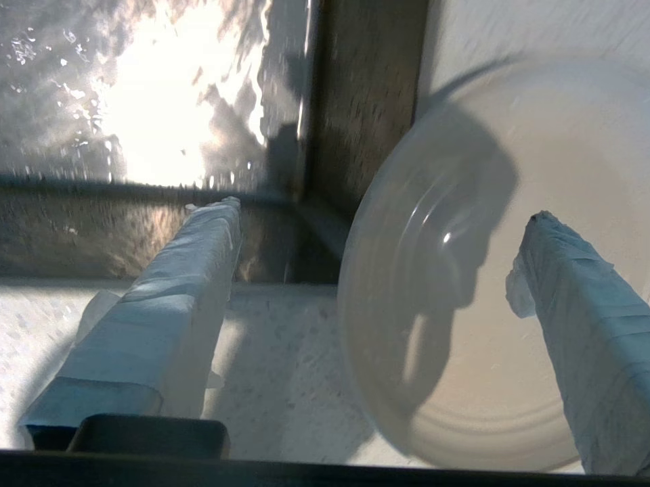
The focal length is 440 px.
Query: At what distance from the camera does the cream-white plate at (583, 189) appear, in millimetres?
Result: 212 millimetres
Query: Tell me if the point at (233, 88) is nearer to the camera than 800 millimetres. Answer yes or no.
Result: yes
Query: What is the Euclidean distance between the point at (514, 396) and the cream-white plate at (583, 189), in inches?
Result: 4.3 inches
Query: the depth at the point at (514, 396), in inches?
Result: 8.4 inches
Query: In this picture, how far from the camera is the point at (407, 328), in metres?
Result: 0.207 metres
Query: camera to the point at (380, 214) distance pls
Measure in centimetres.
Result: 19.2 centimetres
